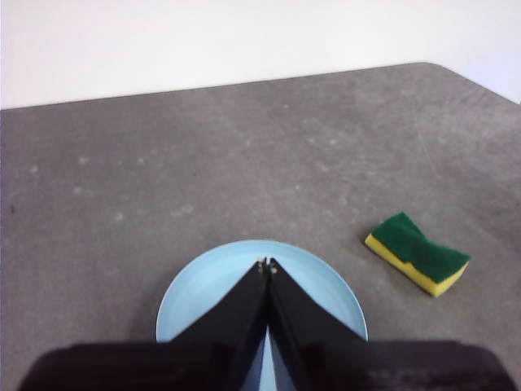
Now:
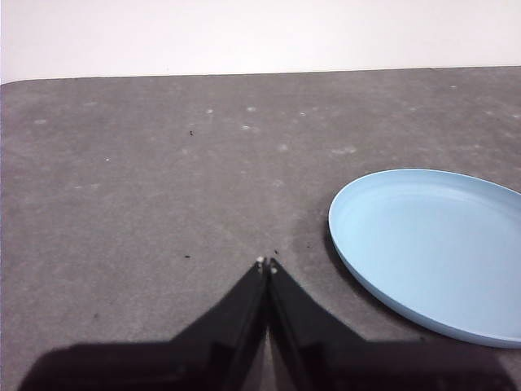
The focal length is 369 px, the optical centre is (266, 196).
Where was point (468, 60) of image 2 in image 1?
[299, 70]
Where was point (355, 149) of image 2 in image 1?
[192, 207]
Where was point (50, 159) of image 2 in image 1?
out of view
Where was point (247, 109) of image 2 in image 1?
[78, 161]
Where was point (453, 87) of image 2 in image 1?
[285, 107]
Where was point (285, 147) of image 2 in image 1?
[121, 216]
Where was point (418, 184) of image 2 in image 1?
[241, 254]
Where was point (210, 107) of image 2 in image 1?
[35, 163]
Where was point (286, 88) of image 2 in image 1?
[123, 122]
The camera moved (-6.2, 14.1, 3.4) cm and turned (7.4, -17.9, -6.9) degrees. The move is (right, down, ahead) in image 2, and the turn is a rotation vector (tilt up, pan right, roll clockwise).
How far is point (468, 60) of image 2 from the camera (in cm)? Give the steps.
Match in image 1: (299, 70)
Lens distortion: small
Corrected for the turn = (299, 70) rotated by (-7.4, 17.9, 6.9) degrees = (432, 125)
Disparity in y = 125 − 60 = 65 px
Pixels from centre = 125 − 196 = -71 px
Depth = (focal length × move down − pixels from centre × move ahead) / disparity = (369 × 14.1 − (-71) × 3.4) / 65 = (5202.9 − (-241.4)) / 65 = 5444.3 / 65 = 83.8 cm
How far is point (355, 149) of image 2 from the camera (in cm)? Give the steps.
Match in image 1: (192, 207)
Lens distortion: small
Corrected for the turn = (192, 207) rotated by (-7.4, 17.9, 6.9) degrees = (304, 253)
Disparity in y = 253 − 149 = 104 px
Pixels from centre = 253 − 196 = 57 px
Depth = (focal length × move down − pixels from centre × move ahead) / disparity = (369 × 14.1 − 57 × 3.4) / 104 = (5202.9 − 193.8) / 104 = 5009.1 / 104 = 48.2 cm
